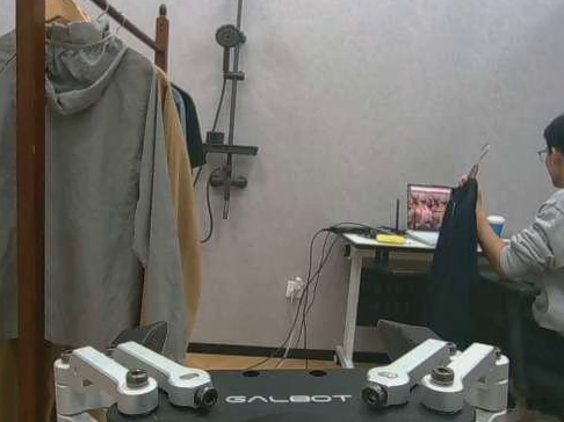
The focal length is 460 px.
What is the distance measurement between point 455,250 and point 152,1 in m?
1.853

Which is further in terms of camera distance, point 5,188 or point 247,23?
point 247,23

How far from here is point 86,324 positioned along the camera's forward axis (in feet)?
3.003

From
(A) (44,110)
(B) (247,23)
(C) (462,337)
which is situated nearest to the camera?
(A) (44,110)

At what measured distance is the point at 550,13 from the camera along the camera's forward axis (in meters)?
2.474

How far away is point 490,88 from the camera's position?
8.144 feet

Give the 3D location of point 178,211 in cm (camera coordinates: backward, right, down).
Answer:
(-99.5, -22.9, 0.2)

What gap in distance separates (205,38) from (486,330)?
1.839m

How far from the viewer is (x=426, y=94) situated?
8.051 feet

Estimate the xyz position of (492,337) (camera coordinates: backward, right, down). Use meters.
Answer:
(-1.629, 0.733, 0.446)

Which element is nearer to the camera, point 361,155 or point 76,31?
point 76,31

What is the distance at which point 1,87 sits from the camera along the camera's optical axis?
0.922m

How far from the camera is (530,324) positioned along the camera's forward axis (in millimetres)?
1540

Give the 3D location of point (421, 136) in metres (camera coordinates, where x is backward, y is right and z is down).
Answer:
(-2.472, 0.731, -0.391)

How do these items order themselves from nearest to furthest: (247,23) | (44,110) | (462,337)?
(44,110) < (462,337) < (247,23)

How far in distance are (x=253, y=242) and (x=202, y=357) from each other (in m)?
0.678

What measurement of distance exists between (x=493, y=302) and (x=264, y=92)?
1.456 m

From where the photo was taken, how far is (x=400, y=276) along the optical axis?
2.207m

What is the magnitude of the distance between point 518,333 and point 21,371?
1.425 m

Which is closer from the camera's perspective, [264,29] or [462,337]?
[462,337]

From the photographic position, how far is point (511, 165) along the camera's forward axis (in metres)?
2.532

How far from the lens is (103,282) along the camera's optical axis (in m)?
0.916

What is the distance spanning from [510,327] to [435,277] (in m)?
0.274
